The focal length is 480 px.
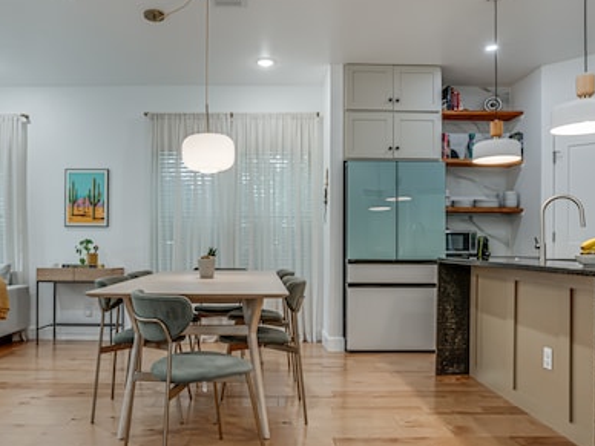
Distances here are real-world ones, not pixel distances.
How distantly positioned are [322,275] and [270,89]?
83.3 inches

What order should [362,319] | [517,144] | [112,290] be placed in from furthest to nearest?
[362,319], [517,144], [112,290]

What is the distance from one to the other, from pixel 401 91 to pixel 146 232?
304 centimetres

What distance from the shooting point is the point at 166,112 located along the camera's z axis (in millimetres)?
5312

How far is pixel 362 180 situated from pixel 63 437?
3.24 metres

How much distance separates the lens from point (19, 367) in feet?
12.9

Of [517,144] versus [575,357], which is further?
[517,144]

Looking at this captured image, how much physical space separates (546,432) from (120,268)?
4150 millimetres

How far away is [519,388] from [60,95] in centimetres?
523

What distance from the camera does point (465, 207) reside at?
5015 mm

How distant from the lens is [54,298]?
5116mm

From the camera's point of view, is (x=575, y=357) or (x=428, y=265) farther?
(x=428, y=265)

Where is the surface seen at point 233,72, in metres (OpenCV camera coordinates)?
(-0.65, -1.50, 4.92)

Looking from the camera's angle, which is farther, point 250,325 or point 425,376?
point 425,376

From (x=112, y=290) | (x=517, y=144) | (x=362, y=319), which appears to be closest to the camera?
(x=112, y=290)

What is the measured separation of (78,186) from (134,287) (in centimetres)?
320

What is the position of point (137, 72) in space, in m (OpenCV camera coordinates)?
(-1.63, -1.52, 4.92)

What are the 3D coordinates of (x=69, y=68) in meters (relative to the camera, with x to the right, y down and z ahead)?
(-2.26, -1.52, 4.77)

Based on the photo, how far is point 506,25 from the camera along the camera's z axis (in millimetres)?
3872

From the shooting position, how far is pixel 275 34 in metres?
4.02

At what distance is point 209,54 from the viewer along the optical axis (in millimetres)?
4424

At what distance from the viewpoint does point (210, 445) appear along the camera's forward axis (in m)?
2.37

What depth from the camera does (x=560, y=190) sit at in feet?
15.0
